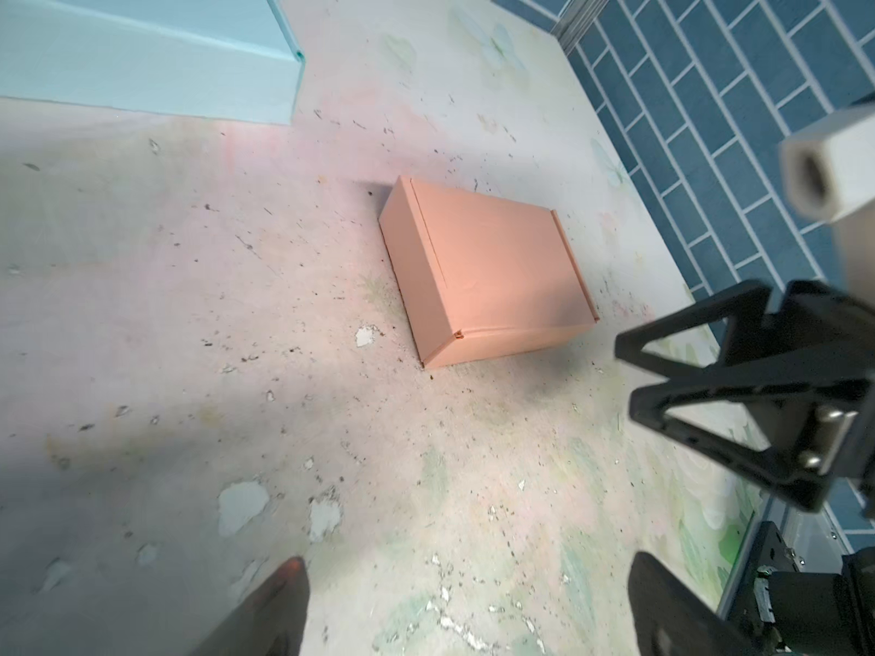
Which side of the fingers is the box at (493, 288) on, and how far over (centimeters)? A rough figure will do.
Answer:
2 right
How much up-down offset separates the box at (493, 288) from the TCP's approach line in the tool frame (centimeters)? A rough figure will do.
Answer:
2 up
Estimate how much forward motion is left before the fingertips come level with the box at (493, 288). Answer in centimeters. A rough figure will do. Leave out the unit.
Answer:
17
